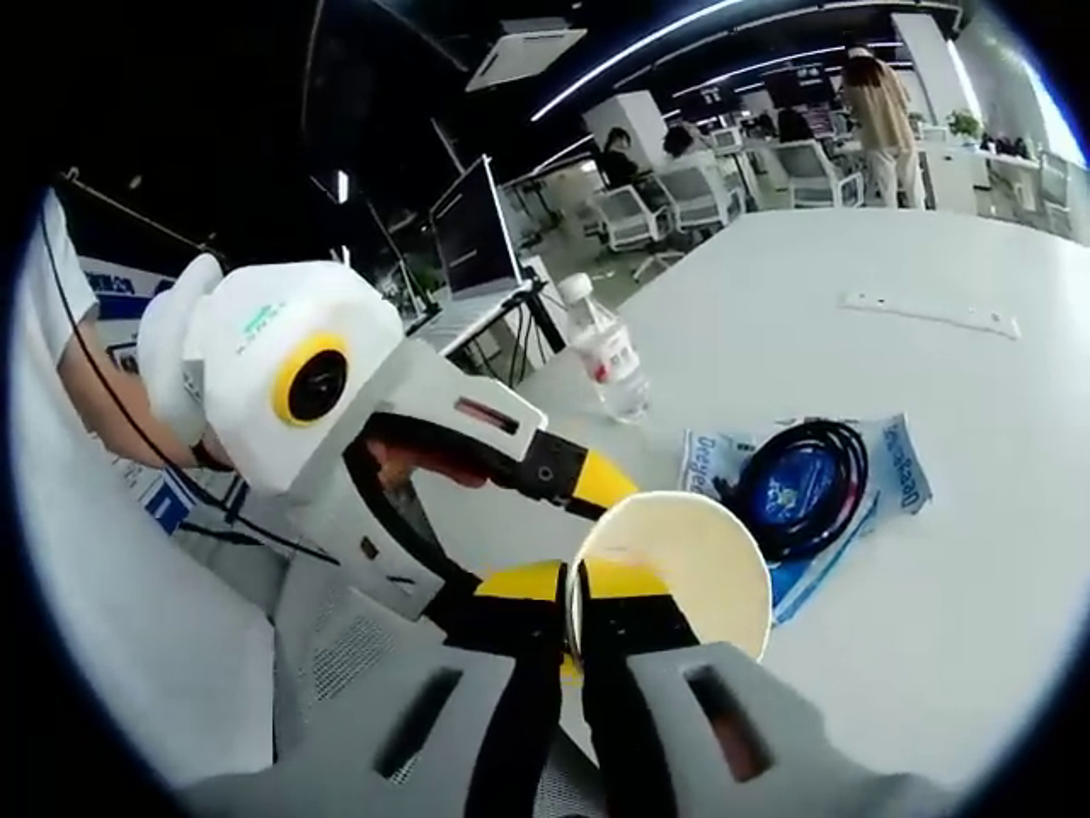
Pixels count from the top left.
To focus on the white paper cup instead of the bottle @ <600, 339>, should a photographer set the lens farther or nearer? Nearer
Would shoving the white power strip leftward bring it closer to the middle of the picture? Yes
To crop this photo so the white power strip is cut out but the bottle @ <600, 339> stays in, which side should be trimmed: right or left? Right
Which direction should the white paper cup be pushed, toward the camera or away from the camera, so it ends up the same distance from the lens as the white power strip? Away from the camera
